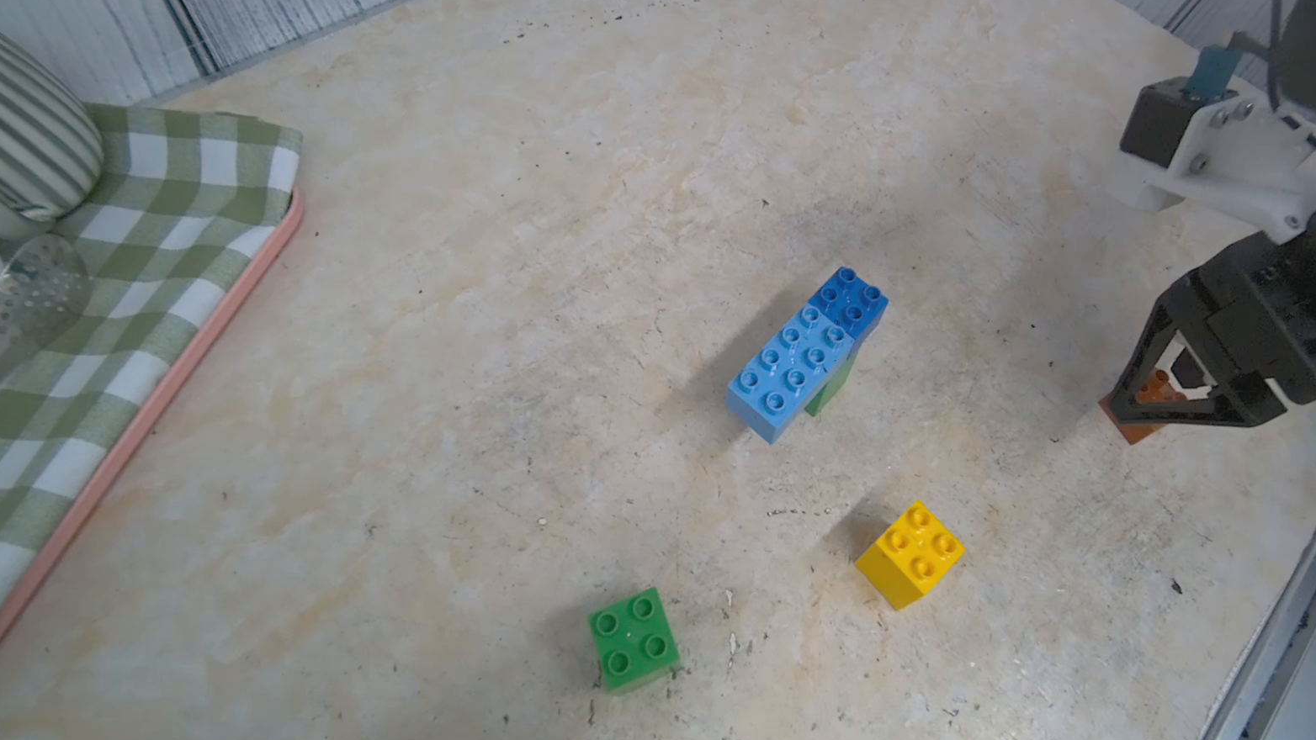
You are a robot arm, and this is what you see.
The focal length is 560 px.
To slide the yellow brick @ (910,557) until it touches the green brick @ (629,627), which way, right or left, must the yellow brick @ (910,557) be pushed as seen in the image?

Left

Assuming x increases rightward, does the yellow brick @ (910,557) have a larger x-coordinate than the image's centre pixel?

Yes

